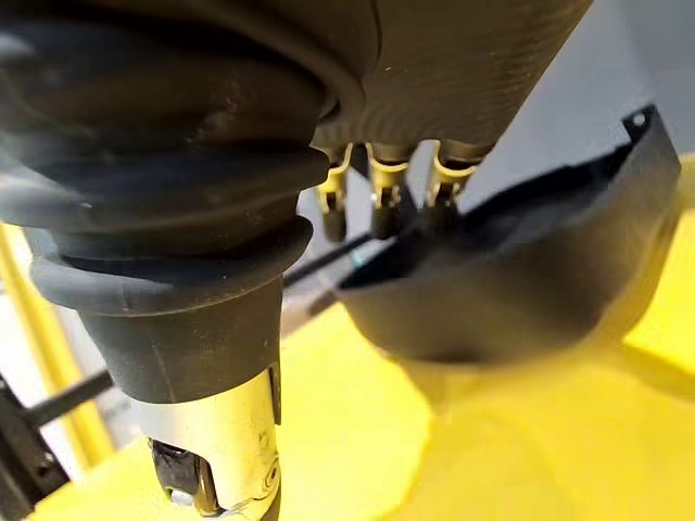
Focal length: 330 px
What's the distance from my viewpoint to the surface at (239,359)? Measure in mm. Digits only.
66

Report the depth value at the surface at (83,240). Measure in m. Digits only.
0.048

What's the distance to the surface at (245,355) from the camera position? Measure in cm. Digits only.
6.7

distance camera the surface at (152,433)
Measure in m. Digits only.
0.067

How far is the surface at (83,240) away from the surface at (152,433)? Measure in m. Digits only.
0.042

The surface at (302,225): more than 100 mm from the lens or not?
no

